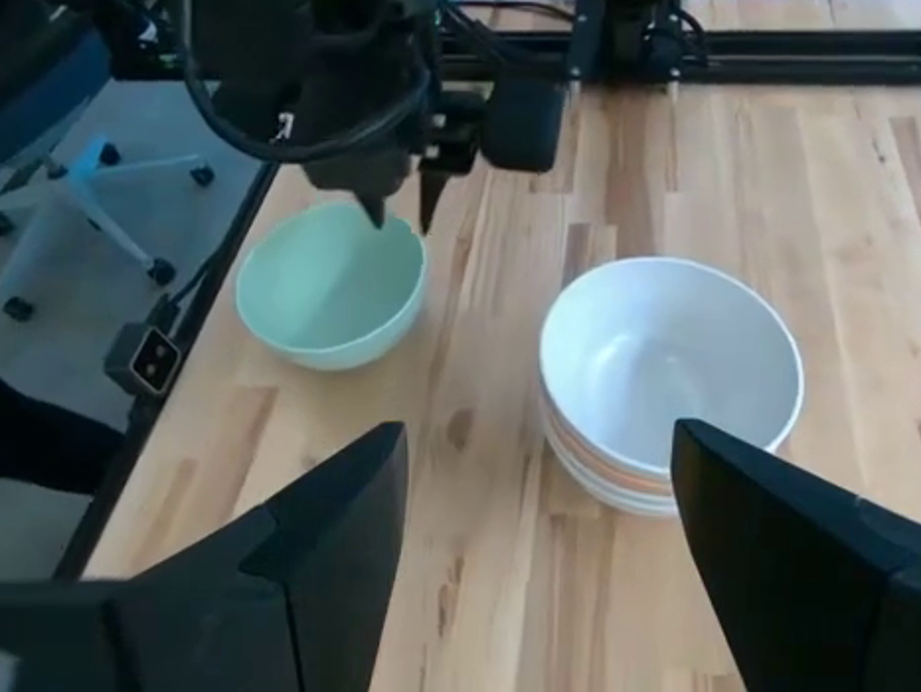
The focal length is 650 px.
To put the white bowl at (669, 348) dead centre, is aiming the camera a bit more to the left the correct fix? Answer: no
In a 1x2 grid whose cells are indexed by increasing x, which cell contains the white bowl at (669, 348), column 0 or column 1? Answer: column 1
